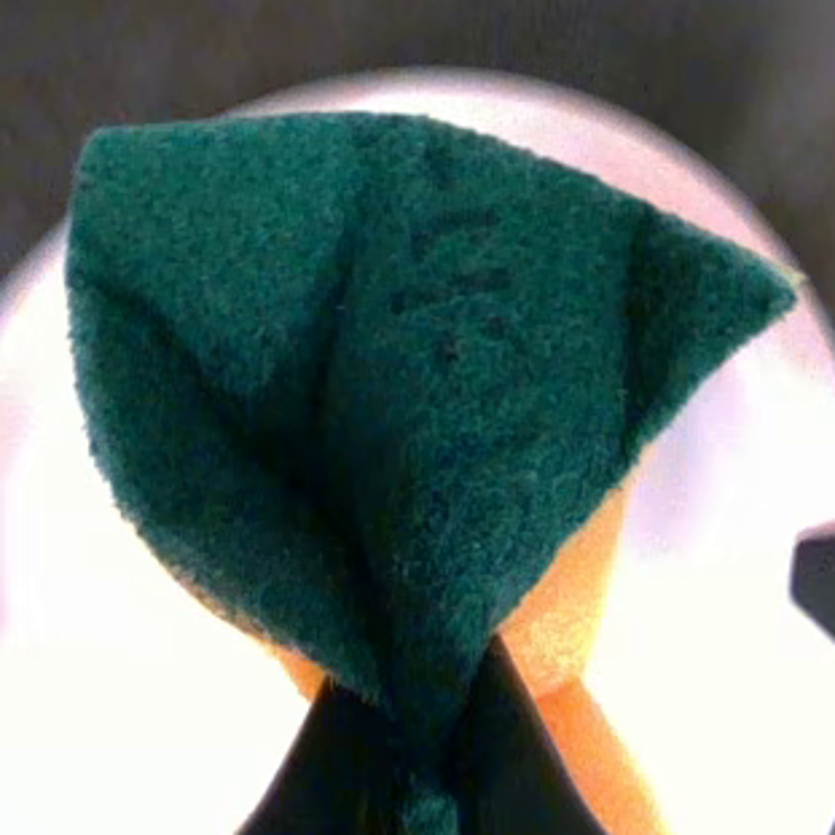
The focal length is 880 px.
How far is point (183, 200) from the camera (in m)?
0.09
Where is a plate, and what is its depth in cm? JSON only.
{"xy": [68, 718], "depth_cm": 14.2}
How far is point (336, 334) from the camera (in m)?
0.09
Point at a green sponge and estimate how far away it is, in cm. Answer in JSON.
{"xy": [404, 328], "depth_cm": 9.1}
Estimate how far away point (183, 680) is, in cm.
15.2
